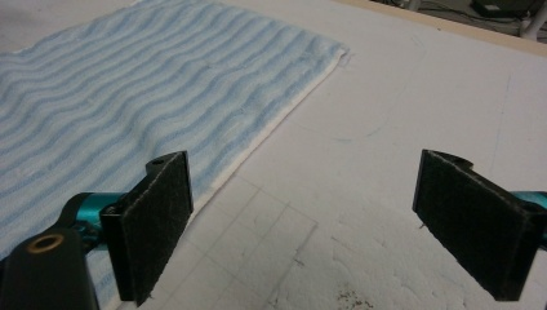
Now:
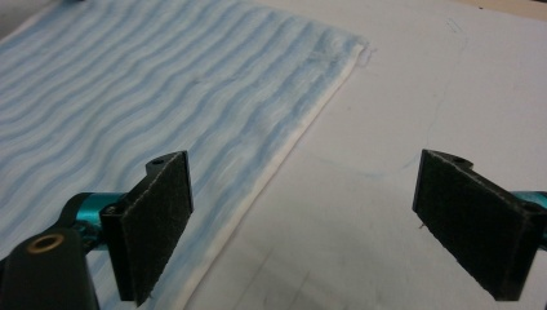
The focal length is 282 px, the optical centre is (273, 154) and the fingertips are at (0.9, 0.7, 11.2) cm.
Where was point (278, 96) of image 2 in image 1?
[274, 82]
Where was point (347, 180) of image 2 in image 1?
[324, 142]
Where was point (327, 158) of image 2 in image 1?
[309, 127]
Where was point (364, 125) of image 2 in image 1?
[340, 106]
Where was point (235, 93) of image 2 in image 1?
[239, 77]
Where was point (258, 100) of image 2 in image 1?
[258, 83]
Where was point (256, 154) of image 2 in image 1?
[254, 121]
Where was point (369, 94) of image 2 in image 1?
[346, 85]
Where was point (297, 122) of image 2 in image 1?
[288, 101]
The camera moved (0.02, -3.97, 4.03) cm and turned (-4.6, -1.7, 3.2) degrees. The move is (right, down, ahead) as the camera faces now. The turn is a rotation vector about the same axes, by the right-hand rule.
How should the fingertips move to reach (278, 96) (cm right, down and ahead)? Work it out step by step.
Match in image 1: (274, 82)
Lens distortion: small
With the camera's turn undone = (274, 82) rotated by (4.6, 1.7, -3.2) degrees = (278, 57)
Disparity in y = 57 - 96 = -39 px
Pixels from centre = 57 - 154 = -97 px
Depth = (focal length × move down - pixels from centre × move ahead) / disparity = (282 × (-3.97) - (-97) × 4.03) / (-39) = (-1119.54 - (-390.91)) / (-39) = -728.63 / (-39) = 18.7 cm
Right of the camera = (x - centre x) × depth / focal length = (278 - 273) × 18.7 / 282 = 0.3 cm
Down from the camera = (y - centre y) × depth / focal length = (96 - 154) × 18.7 / 282 = -3.8 cm
Offset = (right, down, depth) - fingertips = (0.3, -3.8, 18.7) - (0.9, 0.7, 11.2) = (-0.6, -4.5, 7.5) cm
Would closing now pinch that exact spot? no
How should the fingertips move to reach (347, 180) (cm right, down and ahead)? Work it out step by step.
Match in image 1: (324, 142)
Lens distortion: small
With the camera's turn undone = (324, 142) rotated by (4.6, 1.7, -3.2) degrees = (332, 116)
Disparity in y = 116 - 180 = -64 px
Pixels from centre = 116 - 154 = -38 px
Depth = (focal length × move down - pixels from centre × move ahead) / disparity = (282 × (-3.97) - (-38) × 4.03) / (-64) = (-1119.54 - (-153.14)) / (-64) = -966.4 / (-64) = 15.1 cm
Right of the camera = (x - centre x) × depth / focal length = (347 - 273) × 15.1 / 282 = 4.0 cm
Down from the camera = (y - centre y) × depth / focal length = (180 - 154) × 15.1 / 282 = 1.4 cm
Offset = (right, down, depth) - fingertips = (4.0, 1.4, 15.1) - (0.9, 0.7, 11.2) = (3.1, 0.7, 3.9) cm
Would closing now pinch that exact spot? no
